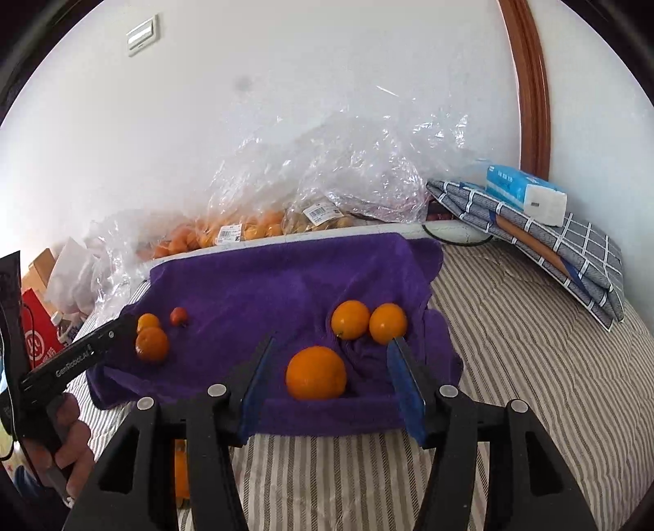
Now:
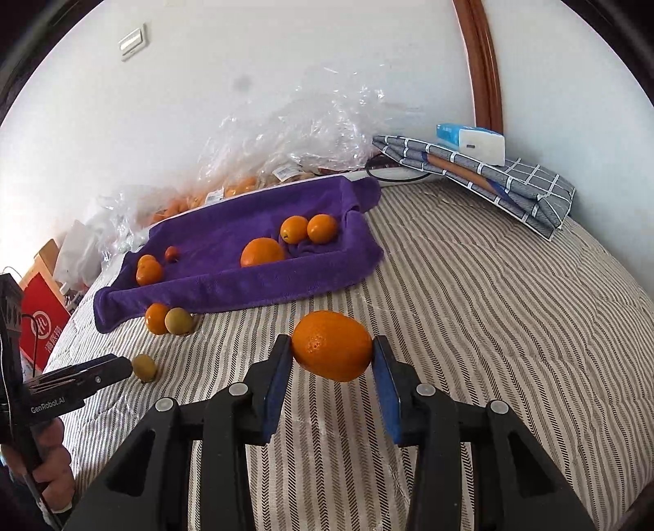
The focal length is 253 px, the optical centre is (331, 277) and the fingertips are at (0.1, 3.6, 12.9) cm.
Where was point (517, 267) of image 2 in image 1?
[585, 374]
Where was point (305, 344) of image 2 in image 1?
out of view
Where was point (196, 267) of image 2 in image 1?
[210, 342]
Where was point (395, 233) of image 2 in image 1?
[467, 326]
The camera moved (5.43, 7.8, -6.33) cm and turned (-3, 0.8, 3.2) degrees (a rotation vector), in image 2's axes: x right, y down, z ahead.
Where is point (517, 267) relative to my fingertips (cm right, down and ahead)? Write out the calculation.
Same point in image 1: (585, 374)
Lens distortion: too large to triangulate
Depth by eye ≈ 19.6 cm
Right of the camera ≈ 17.9 cm
Down from the camera ≈ -1.0 cm
From the fingertips = (right, down, depth) - fingertips = (17.9, -1.0, 19.6) - (0.1, 3.6, 12.9) = (17.8, -4.6, 6.7) cm
Between the fingers? no
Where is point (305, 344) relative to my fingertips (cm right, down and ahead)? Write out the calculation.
Same point in image 1: out of view, so can't triangulate
Depth by eye ≈ 11.2 cm
Right of the camera = (x - centre x) * depth / focal length = (305 - 331) * 11.2 / 253 = -1.2 cm
Down from the camera = (y - centre y) * depth / focal length = (344 - 277) * 11.2 / 253 = 3.0 cm
From the fingertips = (right, down, depth) - fingertips = (-1.2, 3.0, 11.2) - (0.1, 3.6, 12.9) = (-1.3, -0.6, -1.7) cm
Between the fingers? maybe
